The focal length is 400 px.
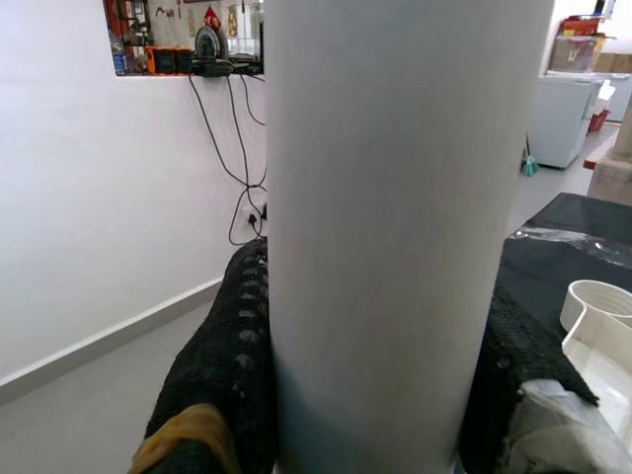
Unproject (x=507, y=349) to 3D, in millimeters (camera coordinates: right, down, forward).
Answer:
(30, 18, 61)

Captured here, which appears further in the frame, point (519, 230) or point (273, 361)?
point (519, 230)

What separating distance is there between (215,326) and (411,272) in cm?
3.2

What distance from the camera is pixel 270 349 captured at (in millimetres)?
64

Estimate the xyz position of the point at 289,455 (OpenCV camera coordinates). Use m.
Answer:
(-0.004, 0.037, 0.067)

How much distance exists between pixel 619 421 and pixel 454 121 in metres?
0.345

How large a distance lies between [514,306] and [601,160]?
3.320 feet

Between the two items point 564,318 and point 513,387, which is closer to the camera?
point 513,387

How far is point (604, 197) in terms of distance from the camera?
0.875 m

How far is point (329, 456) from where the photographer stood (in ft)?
0.203

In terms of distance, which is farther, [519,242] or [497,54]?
[519,242]

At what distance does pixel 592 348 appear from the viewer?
33.3cm

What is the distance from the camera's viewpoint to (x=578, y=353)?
329 millimetres

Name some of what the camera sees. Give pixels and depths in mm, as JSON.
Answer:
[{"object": "leg", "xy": [394, 226], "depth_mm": 54}]

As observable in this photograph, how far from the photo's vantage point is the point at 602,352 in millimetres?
328

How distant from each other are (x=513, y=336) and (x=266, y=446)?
0.140ft

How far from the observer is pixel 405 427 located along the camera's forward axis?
5.9 centimetres

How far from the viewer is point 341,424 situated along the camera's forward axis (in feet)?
0.194
